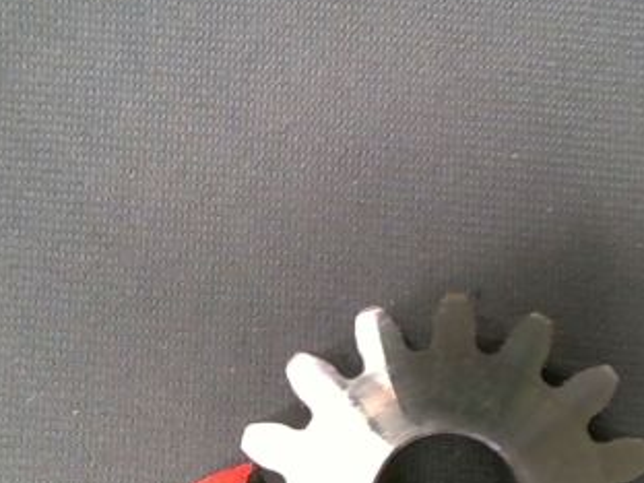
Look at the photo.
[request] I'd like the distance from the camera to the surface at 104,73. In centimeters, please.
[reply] 10.8 cm
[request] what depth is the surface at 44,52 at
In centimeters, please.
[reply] 10.9 cm
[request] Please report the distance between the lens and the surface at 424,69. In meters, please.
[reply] 0.103 m
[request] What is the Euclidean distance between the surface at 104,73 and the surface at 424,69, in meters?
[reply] 0.041 m
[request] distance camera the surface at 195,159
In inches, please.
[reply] 4.1 in
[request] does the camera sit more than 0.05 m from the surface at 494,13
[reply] Yes
